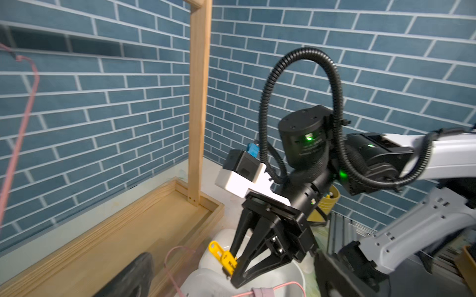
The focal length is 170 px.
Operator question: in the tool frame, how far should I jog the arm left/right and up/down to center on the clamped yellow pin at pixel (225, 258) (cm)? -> Left 0.9 cm and down 11.2 cm.
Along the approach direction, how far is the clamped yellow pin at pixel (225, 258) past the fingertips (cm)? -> ~7.3 cm.
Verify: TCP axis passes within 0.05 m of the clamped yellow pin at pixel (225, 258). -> No.
